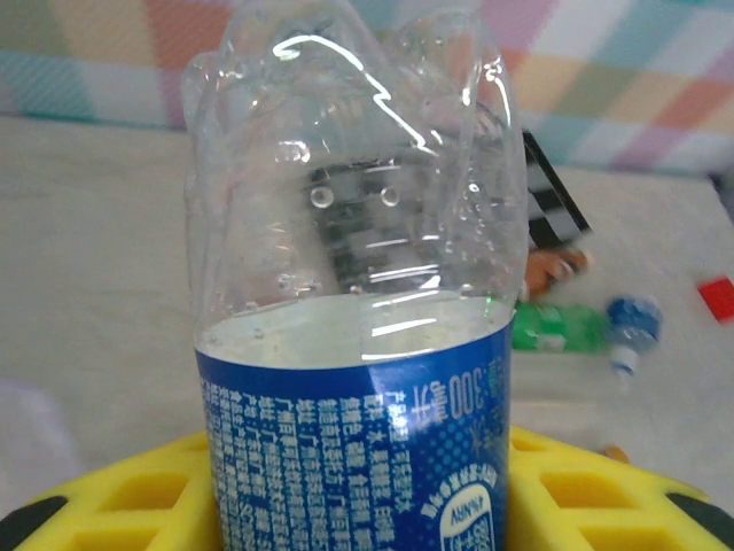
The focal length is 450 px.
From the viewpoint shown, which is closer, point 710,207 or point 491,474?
point 491,474

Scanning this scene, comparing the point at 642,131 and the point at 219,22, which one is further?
the point at 642,131

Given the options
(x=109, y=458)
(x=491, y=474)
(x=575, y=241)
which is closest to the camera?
(x=491, y=474)

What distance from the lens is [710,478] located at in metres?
0.537

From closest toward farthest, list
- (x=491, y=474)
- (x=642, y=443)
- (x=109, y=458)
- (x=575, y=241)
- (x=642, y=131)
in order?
(x=491, y=474)
(x=109, y=458)
(x=642, y=443)
(x=575, y=241)
(x=642, y=131)

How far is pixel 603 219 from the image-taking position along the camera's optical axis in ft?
2.256

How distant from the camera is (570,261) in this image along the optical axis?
581 mm

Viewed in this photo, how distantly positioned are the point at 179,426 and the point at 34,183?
334mm

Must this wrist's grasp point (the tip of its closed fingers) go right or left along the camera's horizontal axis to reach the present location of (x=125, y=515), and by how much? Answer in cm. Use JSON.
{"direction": "left", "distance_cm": 3.2}

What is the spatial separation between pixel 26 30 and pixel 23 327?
0.312m

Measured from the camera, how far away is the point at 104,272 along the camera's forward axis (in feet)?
1.605

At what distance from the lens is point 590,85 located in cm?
60.7

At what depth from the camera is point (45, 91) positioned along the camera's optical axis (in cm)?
53.7

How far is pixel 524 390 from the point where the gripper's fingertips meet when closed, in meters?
0.494

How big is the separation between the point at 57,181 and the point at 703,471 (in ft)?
2.773

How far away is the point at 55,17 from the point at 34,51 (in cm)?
5.6

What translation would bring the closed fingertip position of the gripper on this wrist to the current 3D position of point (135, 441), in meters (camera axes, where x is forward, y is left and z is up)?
(0.332, 0.214, -0.121)

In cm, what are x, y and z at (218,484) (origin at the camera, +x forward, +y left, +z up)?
(6.3, 2.0, -2.9)

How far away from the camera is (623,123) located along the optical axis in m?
0.678

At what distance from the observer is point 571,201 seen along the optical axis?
0.632m

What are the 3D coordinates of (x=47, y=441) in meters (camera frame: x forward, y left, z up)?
(0.410, 0.288, -0.151)

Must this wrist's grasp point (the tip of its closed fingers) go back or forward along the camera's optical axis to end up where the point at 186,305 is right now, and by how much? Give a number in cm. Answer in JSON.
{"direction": "forward", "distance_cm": 39.9}

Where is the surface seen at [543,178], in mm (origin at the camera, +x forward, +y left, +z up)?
(640, -260, 140)

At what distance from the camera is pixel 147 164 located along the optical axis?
559mm

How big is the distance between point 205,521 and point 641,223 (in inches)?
31.54

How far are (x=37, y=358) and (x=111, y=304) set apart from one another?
8.3 cm

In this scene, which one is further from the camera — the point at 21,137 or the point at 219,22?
the point at 21,137
